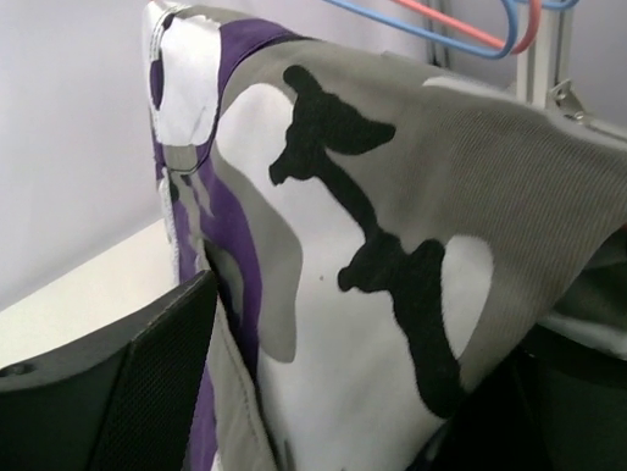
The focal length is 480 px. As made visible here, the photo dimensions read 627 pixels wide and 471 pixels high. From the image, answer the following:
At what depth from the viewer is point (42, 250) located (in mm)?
623

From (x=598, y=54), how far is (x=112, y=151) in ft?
2.00

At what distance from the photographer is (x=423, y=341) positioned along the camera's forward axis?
0.10 metres

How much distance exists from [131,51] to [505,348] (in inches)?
23.26

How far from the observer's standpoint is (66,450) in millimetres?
69

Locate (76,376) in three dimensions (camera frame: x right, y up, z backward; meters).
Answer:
(-0.036, -0.021, -0.073)

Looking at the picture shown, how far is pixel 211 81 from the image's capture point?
197mm

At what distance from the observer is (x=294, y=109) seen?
14.1 cm

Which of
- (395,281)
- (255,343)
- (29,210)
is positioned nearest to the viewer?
(395,281)

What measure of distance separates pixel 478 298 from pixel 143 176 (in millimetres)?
622

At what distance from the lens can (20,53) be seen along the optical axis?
1.671 feet

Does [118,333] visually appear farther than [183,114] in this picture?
No

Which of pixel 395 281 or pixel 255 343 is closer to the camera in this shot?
pixel 395 281

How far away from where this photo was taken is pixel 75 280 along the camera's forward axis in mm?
623

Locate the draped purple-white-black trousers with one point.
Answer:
[444, 173]

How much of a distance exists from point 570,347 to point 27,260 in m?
0.68

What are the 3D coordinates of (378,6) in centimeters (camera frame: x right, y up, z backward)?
(10.0, 35.0, -71.7)

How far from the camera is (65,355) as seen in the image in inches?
3.41
